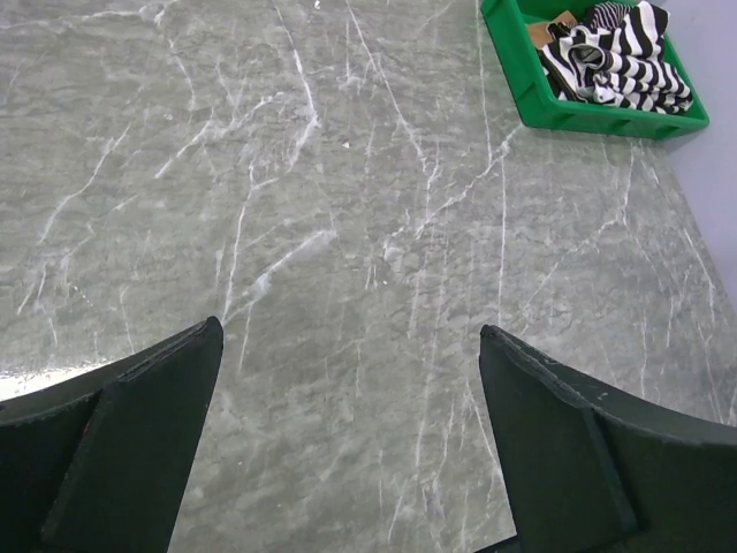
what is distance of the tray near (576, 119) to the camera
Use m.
0.630 metres
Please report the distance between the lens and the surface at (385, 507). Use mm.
377 millimetres
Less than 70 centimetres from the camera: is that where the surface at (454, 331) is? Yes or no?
Yes
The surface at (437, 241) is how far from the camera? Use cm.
49.4 centimetres
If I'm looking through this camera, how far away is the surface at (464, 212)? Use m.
0.525 metres
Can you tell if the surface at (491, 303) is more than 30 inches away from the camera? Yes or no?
No
